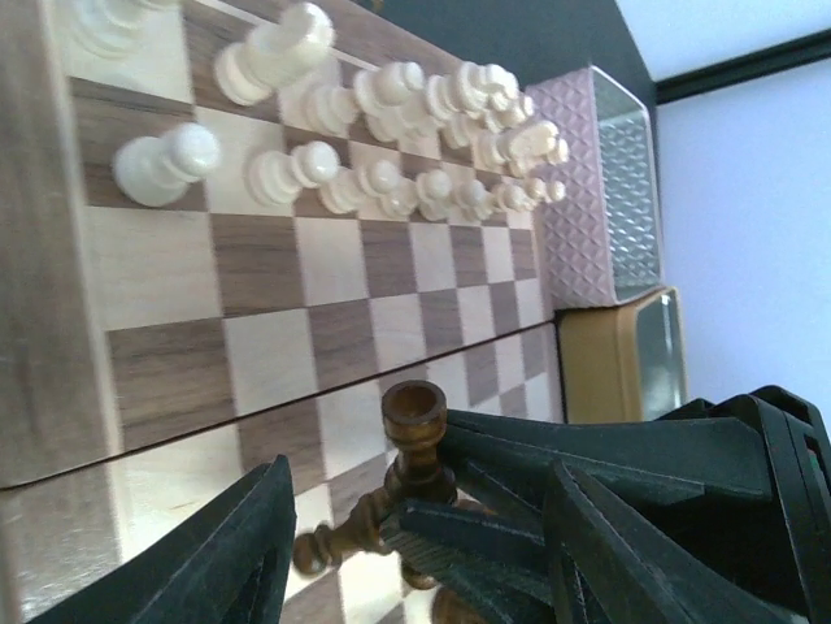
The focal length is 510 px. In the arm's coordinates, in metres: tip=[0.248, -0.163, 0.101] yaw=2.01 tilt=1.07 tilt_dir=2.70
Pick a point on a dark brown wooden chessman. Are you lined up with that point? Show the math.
Dark brown wooden chessman: pixel (413, 406)
Going straight down, the gripper lands at: (211, 459)
Offset right in the image: about 0.005 m
Offset up in the image: about 0.015 m
Image right, in the arm's axes = (cos(yaw), sin(yaw)) = (cos(2.01), sin(2.01)) = (-0.425, 0.905)
Image up, in the arm's axes = (-sin(yaw), cos(yaw)) = (-0.905, -0.425)
Move = offset right * image right + offset up * image up = 0.005 * (-0.425, 0.905) + 0.015 * (-0.905, -0.425) = (-0.016, -0.002) m
Target = tip + move = (0.248, -0.163) + (-0.016, -0.002) = (0.232, -0.165) m
Distance to move = sqrt((-0.016)^2 + (-0.002)^2) = 0.016 m
Lined up (within 0.02 m)? 0.016 < 0.02, so yes
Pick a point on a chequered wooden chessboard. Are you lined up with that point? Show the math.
Chequered wooden chessboard: pixel (235, 306)
Going straight down, the gripper lands at: (211, 459)
Offset right in the image: about 0.003 m
Offset up in the image: about 0.043 m
Image right, in the arm's axes = (cos(yaw), sin(yaw)) = (cos(2.01), sin(2.01)) = (-0.425, 0.905)
Image up, in the arm's axes = (-sin(yaw), cos(yaw)) = (-0.905, -0.425)
Move = offset right * image right + offset up * image up = 0.003 * (-0.425, 0.905) + 0.043 * (-0.905, -0.425) = (-0.040, -0.016) m
Target = tip + move = (0.248, -0.163) + (-0.040, -0.016) = (0.208, -0.179) m
Distance to move = sqrt((-0.040)^2 + (-0.016)^2) = 0.043 m
Lined up (within 0.02 m)? 0.043 >= 0.02, so no
